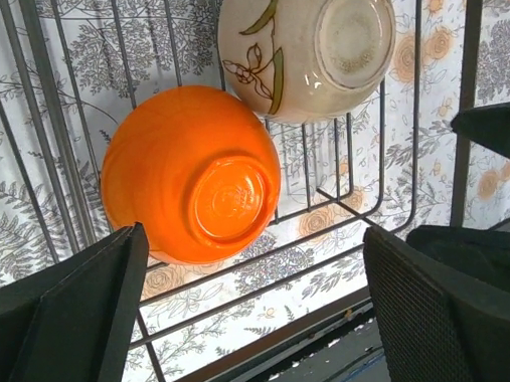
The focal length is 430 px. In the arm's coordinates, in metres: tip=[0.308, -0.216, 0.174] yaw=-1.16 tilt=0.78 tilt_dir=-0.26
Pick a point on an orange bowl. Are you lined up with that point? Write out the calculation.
Orange bowl: pixel (189, 179)
Where the gripper would land if it went straight down: (163, 170)
Offset right in the image ≈ 0.013 m
Offset up in the image ≈ -0.006 m
Image right, in the arm's axes = (cos(yaw), sin(yaw)) = (cos(-1.16), sin(-1.16)) = (0.399, -0.917)
Image up, in the arm's axes = (-sin(yaw), cos(yaw)) = (0.917, 0.399)
Move = offset right · image right + offset up · image up = 0.013 · (0.399, -0.917) + (-0.006) · (0.917, 0.399) = (0.000, -0.014) m
New position = tip + move = (0.308, -0.216) + (0.000, -0.014) = (0.308, -0.230) m
Length of the move = √(0.000² + (-0.014)²) = 0.014 m
Lined up (within 0.02 m)? 0.014 < 0.02, so yes
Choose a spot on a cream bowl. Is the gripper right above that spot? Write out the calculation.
Cream bowl: pixel (308, 15)
Where the gripper would land if it went straight down: (163, 170)
Offset right in the image ≈ 0.081 m
Offset up in the image ≈ 0.077 m
Image right, in the arm's axes = (cos(yaw), sin(yaw)) = (cos(-1.16), sin(-1.16)) = (0.399, -0.917)
Image up, in the arm's axes = (-sin(yaw), cos(yaw)) = (0.917, 0.399)
Move = offset right · image right + offset up · image up = 0.081 · (0.399, -0.917) + 0.077 · (0.917, 0.399) = (0.103, -0.044) m
New position = tip + move = (0.308, -0.216) + (0.103, -0.044) = (0.411, -0.260) m
Length of the move = √(0.103² + (-0.044)²) = 0.112 m
Lined up (within 0.02 m)? 0.112 ≥ 0.02, so no
